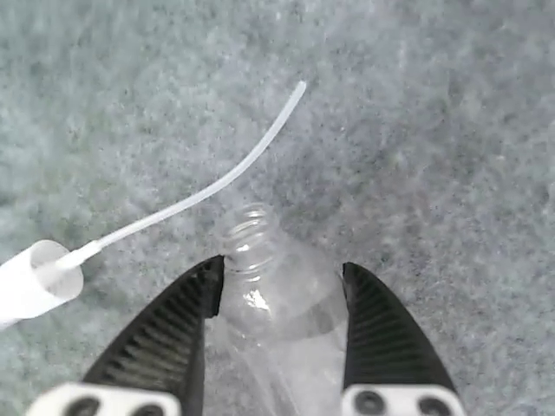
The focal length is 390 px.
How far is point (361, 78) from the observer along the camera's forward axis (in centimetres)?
13.8

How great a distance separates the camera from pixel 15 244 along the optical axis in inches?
5.80

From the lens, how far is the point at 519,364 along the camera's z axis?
6.72 inches

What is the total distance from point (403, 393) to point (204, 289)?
62mm

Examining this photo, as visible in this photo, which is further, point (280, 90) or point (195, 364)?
point (280, 90)

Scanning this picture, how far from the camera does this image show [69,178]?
0.14 meters

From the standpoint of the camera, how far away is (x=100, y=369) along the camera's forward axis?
8.3 centimetres

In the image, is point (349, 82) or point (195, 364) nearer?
point (195, 364)

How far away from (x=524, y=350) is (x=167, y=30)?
0.625 ft

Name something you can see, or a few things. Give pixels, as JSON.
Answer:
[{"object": "clear bottle", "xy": [261, 295]}]

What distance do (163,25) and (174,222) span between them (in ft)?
0.22

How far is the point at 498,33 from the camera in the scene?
0.447 feet

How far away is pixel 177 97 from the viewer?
0.14 meters

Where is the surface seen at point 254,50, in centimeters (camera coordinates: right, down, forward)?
(-1.0, -5.4, 13.4)

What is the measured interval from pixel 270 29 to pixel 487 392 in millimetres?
176

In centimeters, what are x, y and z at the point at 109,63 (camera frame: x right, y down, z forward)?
(-5.9, -4.9, 13.3)

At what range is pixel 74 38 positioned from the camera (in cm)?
13.0
